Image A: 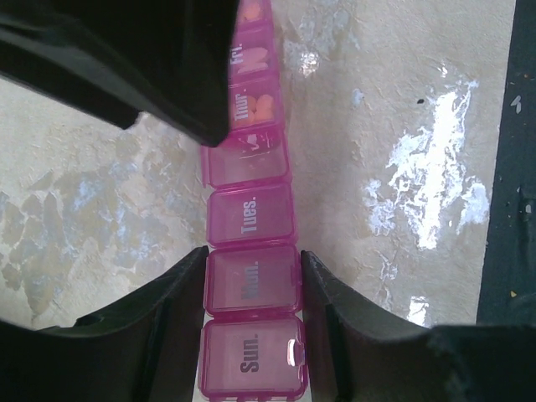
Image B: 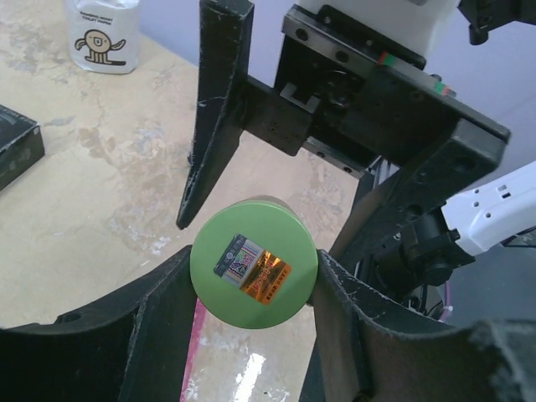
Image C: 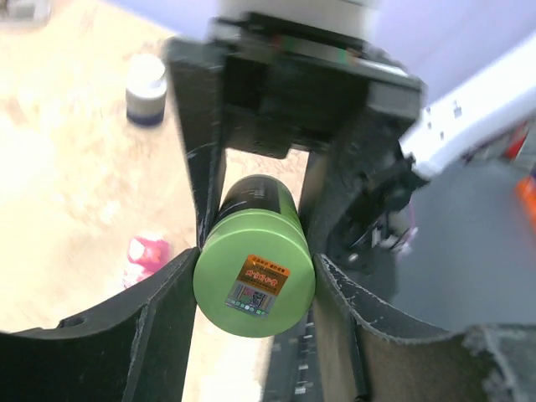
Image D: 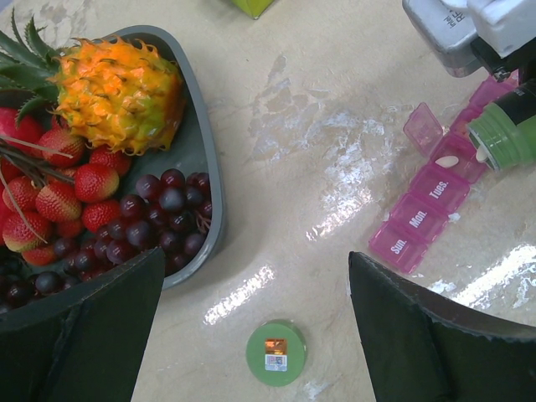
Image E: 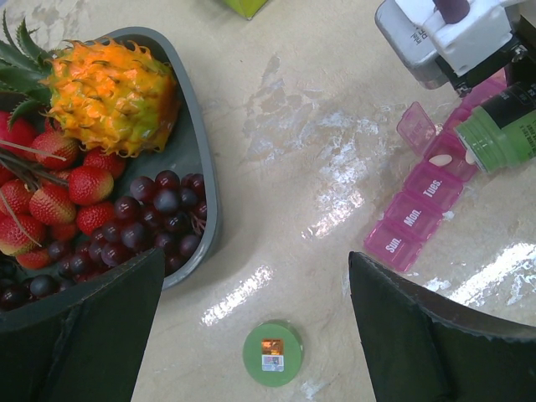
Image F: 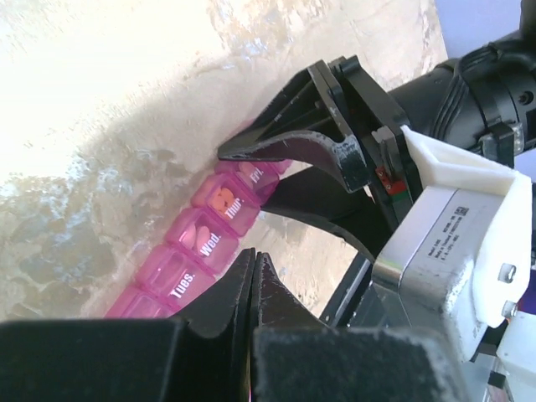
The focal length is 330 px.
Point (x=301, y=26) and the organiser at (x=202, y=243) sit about 21 centimeters from each other.
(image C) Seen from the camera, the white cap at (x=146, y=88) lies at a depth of 40 centimeters.
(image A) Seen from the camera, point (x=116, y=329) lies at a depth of 6 centimeters.
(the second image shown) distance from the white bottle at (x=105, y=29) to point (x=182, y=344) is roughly 53 centimeters
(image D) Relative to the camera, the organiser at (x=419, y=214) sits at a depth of 26 centimeters.
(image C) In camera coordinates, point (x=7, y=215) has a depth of 34 centimeters.
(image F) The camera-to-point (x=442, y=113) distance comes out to 15 centimeters.
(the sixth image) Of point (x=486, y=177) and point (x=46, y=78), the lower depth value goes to point (x=486, y=177).
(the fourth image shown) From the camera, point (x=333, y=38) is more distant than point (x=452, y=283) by 7 centimeters.
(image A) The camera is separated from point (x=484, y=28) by 16 centimeters.
